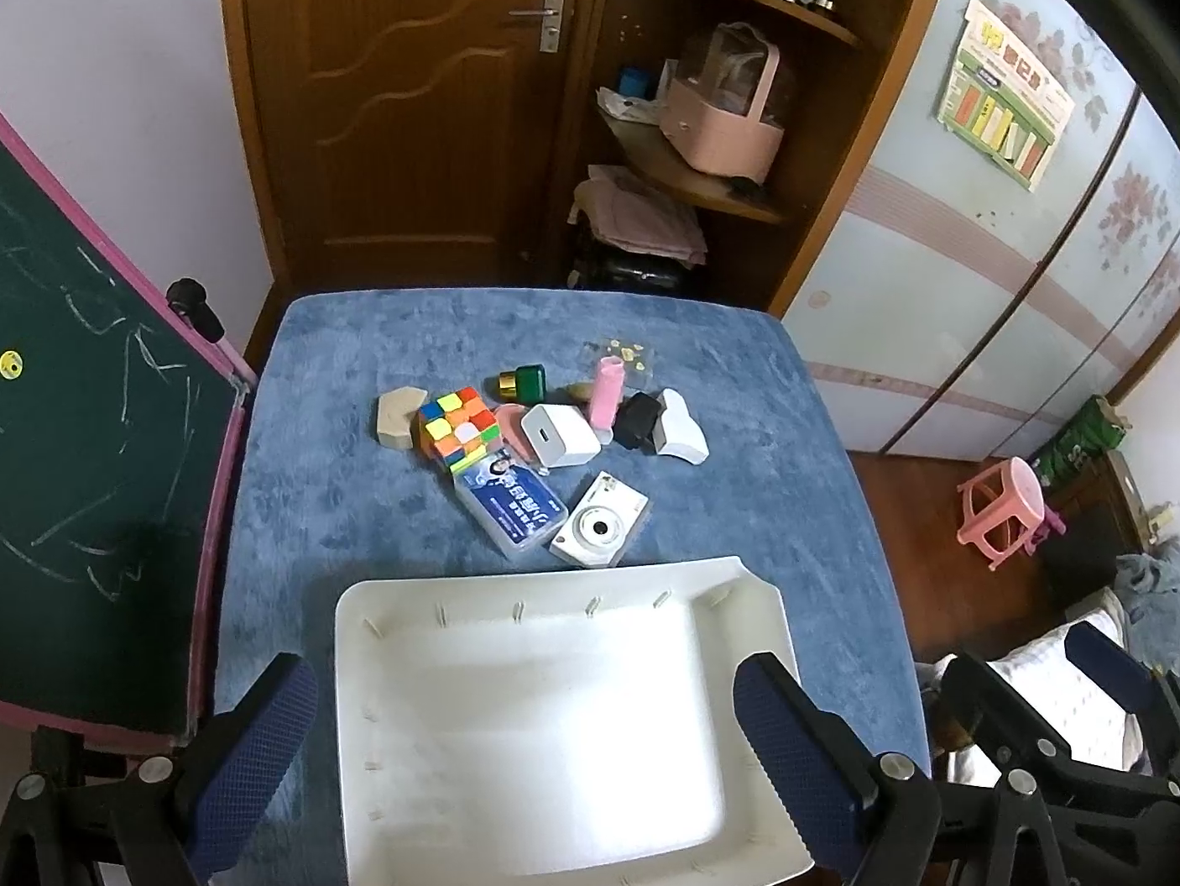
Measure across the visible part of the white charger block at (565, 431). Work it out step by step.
Real span ≈ 5.9 cm
Endpoints: (531, 449), (587, 421)
Span in the image = √((587 - 531)² + (449 - 421)²) = 63 px
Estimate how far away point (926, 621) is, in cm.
119.2
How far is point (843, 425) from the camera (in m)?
1.297
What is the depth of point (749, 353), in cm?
59.1
